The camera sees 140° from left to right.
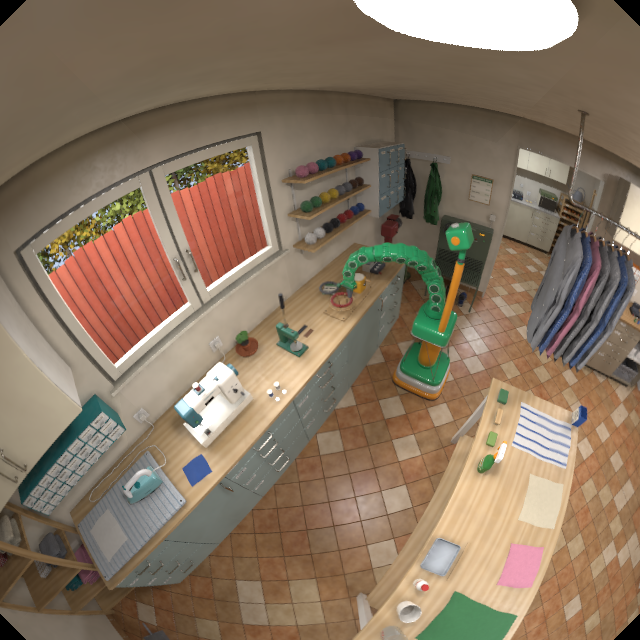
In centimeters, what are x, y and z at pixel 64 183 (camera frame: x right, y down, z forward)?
(-98.5, -52.6, 55.9)

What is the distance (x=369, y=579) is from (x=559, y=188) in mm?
6733

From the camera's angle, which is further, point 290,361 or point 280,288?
point 280,288

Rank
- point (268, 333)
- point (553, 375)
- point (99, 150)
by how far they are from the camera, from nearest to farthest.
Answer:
point (99, 150) → point (268, 333) → point (553, 375)

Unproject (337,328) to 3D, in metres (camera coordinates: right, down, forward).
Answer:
(0.118, 0.058, 1.768)

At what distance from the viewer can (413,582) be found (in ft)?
2.125

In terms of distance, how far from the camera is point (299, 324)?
183.1 cm

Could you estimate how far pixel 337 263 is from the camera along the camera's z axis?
2.360 metres

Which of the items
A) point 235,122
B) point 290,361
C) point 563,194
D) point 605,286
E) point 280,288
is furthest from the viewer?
point 563,194

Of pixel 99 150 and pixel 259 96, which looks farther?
pixel 259 96

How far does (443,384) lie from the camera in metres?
2.179

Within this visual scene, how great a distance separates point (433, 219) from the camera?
2.840 m

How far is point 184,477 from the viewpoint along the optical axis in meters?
1.080

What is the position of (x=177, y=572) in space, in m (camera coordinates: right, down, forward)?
(-0.992, 1.758, 1.008)

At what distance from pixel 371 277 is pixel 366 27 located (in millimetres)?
1899

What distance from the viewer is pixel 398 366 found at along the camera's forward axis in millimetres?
2287

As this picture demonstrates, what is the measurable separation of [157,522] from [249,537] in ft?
3.090

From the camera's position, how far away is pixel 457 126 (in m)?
2.015

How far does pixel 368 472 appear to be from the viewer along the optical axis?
1.827 metres

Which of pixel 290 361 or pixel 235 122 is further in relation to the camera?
pixel 290 361

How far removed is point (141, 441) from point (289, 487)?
3.880 ft

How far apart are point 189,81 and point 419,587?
2.003 metres

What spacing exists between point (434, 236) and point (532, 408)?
101.17 inches
